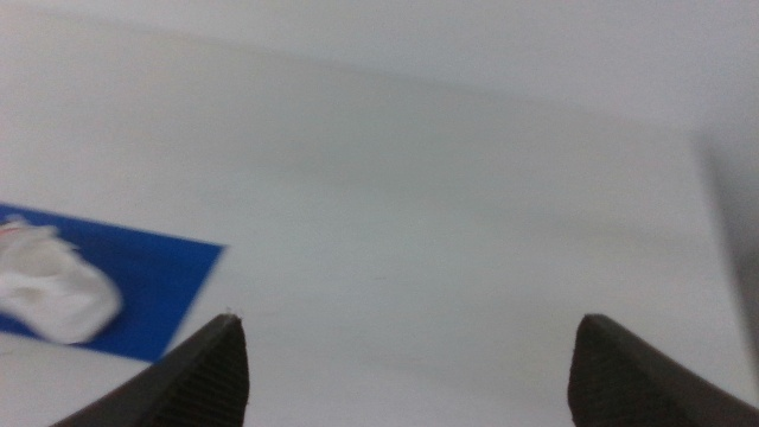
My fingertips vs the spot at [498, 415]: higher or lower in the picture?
higher
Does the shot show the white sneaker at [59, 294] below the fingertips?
no
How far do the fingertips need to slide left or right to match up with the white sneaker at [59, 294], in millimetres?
left: 198 mm
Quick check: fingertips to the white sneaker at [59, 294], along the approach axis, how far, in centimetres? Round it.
18 cm
